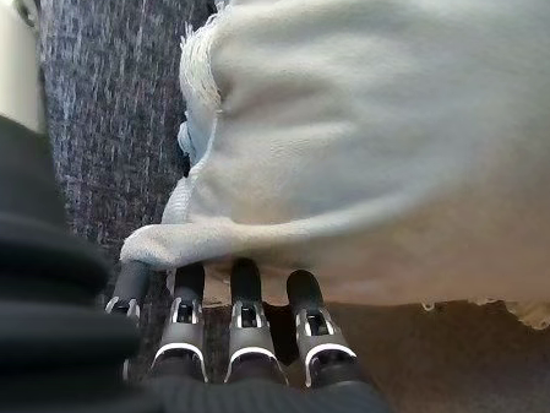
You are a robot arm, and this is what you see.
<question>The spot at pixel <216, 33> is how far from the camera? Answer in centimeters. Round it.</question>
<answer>13 centimeters</answer>
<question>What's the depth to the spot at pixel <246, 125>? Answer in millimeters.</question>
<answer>133 millimeters</answer>
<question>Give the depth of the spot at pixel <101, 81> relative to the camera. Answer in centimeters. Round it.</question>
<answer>16 centimeters</answer>
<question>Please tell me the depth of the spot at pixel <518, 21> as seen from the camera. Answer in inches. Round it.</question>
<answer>5 inches</answer>
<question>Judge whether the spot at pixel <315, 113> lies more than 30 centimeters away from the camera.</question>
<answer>no</answer>
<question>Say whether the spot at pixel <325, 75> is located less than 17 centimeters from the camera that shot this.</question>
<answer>yes</answer>
